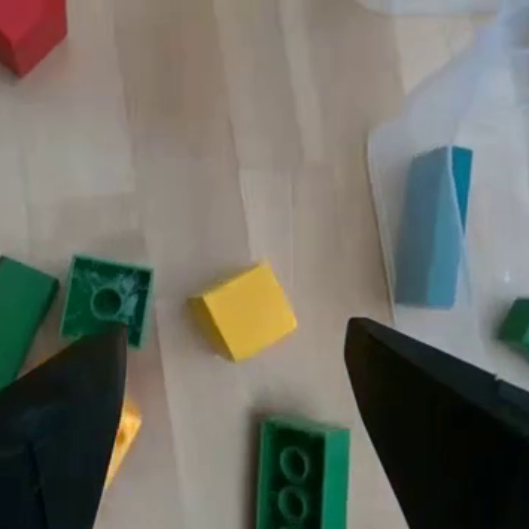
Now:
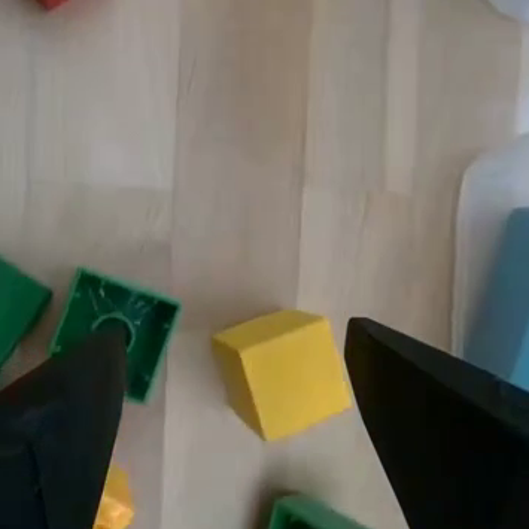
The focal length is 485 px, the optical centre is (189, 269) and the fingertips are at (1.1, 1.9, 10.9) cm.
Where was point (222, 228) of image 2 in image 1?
[180, 212]
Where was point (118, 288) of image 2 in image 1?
[105, 266]
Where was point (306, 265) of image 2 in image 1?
[253, 228]
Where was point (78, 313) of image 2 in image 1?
[78, 290]
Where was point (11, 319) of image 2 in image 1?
[30, 305]
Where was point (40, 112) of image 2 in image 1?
[27, 152]
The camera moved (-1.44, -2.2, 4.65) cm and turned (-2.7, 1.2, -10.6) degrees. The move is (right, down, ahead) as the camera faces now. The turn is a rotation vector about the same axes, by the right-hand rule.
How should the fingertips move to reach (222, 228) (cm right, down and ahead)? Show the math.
In image 1: (180, 212)
Lens distortion: small
With the camera's turn undone = (180, 212) rotated by (2.7, -1.2, 10.6) degrees = (183, 187)
Shift in y = 187 - 228 = -41 px
Pixels from centre = 187 - 269 = -82 px
Depth = (focal length * move down - pixels from centre * move ahead) / shift = (485 * (-2.2) - (-82) * 4.65) / (-41) = (-1067 - (-381.3)) / (-41) = -685.7 / (-41) = 16.7 cm
Right of the camera = (x - centre x) * depth / focal length = (222 - 189) * 16.7 / 485 = 1.1 cm
Down from the camera = (y - centre y) * depth / focal length = (228 - 269) * 16.7 / 485 = -1.4 cm
Offset = (right, down, depth) - fingertips = (1.1, -1.4, 16.7) - (1.1, 1.9, 10.9) = (0.0, -3.3, 5.8) cm
Would closing now pinch that exact spot? no
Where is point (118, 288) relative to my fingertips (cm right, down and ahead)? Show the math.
In image 1: (105, 266)
Lens distortion: small
With the camera's turn undone = (105, 266) rotated by (2.7, -1.2, 10.6) degrees = (98, 227)
Shift in y = 227 - 288 = -61 px
Pixels from centre = 227 - 269 = -42 px
Depth = (focal length * move down - pixels from centre * move ahead) / shift = (485 * (-2.2) - (-42) * 4.65) / (-61) = (-1067 - (-195.3)) / (-61) = -871.7 / (-61) = 14.3 cm
Right of the camera = (x - centre x) * depth / focal length = (118 - 189) * 14.3 / 485 = -2.1 cm
Down from the camera = (y - centre y) * depth / focal length = (288 - 269) * 14.3 / 485 = 0.6 cm
Offset = (right, down, depth) - fingertips = (-2.1, 0.6, 14.3) - (1.1, 1.9, 10.9) = (-3.2, -1.3, 3.4) cm
Would closing now pinch that exact spot? no
